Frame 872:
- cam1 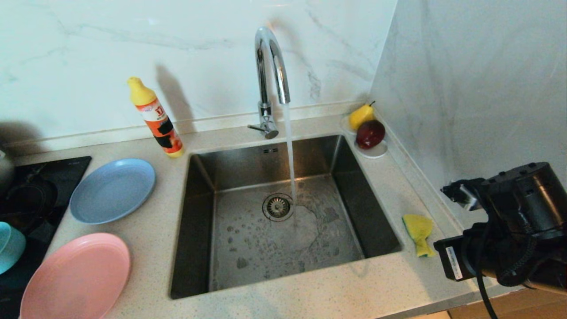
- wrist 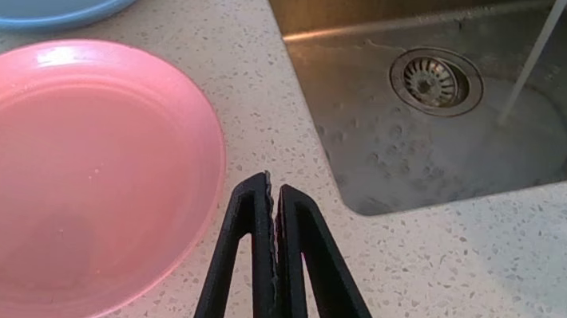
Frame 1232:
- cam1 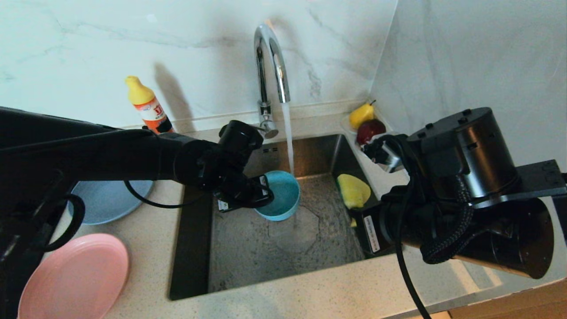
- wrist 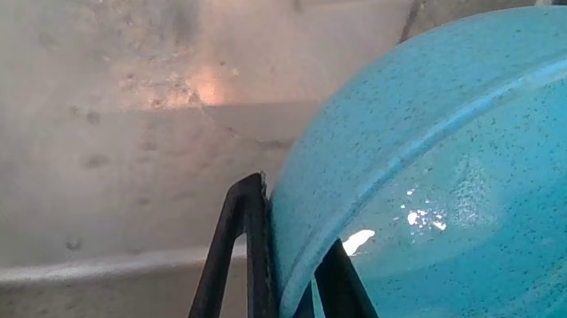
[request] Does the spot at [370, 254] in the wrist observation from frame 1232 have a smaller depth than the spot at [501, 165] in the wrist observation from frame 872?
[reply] yes
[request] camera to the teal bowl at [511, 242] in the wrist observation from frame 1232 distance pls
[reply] 15.9 cm
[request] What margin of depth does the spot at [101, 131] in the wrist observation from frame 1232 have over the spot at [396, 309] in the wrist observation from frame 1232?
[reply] 18.7 cm
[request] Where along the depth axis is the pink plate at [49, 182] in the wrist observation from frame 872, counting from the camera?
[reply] 30.2 cm
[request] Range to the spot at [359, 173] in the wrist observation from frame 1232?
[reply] 8.4 cm
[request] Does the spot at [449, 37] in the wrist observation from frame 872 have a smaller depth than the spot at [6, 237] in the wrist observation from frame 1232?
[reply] no
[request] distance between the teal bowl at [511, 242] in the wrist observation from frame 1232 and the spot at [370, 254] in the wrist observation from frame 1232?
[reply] 4.1 cm
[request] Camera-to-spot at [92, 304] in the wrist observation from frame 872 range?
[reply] 25.0 cm
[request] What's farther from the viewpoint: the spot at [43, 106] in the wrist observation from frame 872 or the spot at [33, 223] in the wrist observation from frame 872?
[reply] the spot at [43, 106] in the wrist observation from frame 872
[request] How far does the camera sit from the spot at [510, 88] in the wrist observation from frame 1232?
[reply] 8.2 cm
